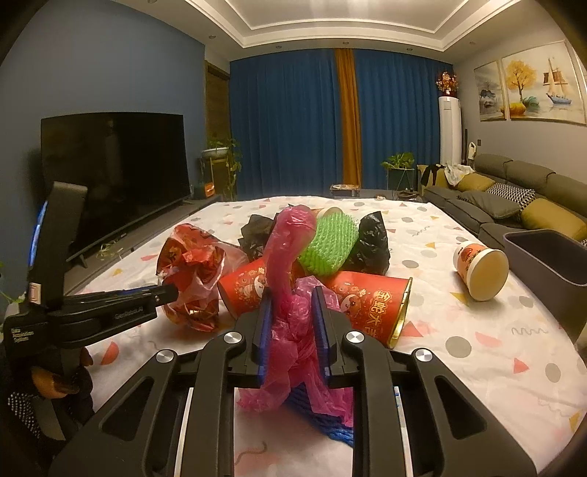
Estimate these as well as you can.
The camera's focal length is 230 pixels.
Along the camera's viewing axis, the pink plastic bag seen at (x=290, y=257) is 11 cm out.
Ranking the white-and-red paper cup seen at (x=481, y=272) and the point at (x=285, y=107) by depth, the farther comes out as the point at (x=285, y=107).
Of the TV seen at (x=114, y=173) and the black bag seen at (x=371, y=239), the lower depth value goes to the black bag.
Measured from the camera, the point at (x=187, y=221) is 59 cm away.
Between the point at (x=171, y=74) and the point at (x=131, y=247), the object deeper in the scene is the point at (x=171, y=74).
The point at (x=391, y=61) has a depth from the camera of 235 cm.
